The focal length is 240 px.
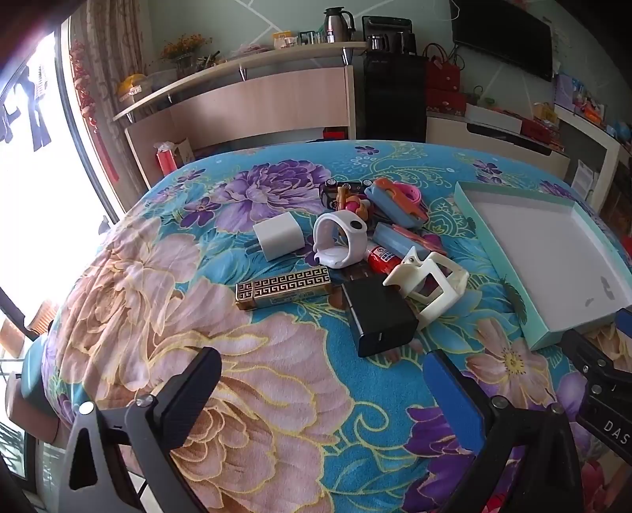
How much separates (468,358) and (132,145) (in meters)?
1.62

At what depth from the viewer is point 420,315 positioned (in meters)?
0.16

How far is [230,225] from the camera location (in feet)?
0.94

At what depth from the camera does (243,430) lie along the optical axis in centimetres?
13.2

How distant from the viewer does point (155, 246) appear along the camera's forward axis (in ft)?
0.90

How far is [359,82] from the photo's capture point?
3.653ft

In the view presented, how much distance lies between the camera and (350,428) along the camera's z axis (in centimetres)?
13.0

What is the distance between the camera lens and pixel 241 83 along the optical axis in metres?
1.05

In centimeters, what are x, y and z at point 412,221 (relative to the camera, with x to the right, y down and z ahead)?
(9.3, -5.8, 23.1)

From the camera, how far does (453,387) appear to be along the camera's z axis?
0.08m

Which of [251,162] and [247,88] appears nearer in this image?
[251,162]

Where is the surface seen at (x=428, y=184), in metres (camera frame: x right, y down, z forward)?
(0.163, -0.143, 0.323)

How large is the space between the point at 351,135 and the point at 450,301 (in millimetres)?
1038

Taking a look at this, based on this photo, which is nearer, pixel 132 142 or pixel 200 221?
pixel 200 221

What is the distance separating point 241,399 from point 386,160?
15.96 inches

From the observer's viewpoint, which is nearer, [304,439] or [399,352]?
[304,439]

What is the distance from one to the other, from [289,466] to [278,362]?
0.246 ft

